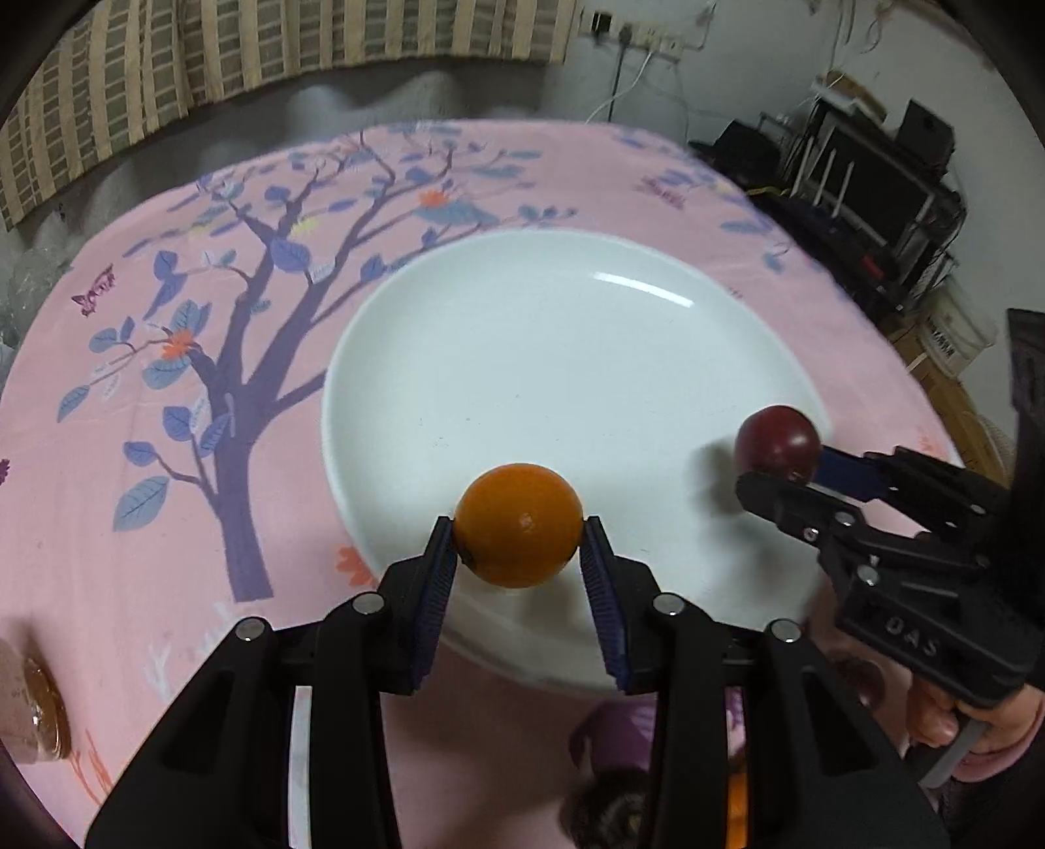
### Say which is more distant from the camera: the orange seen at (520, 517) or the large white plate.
I'd go with the large white plate.

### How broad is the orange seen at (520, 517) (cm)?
3.6 cm or so.

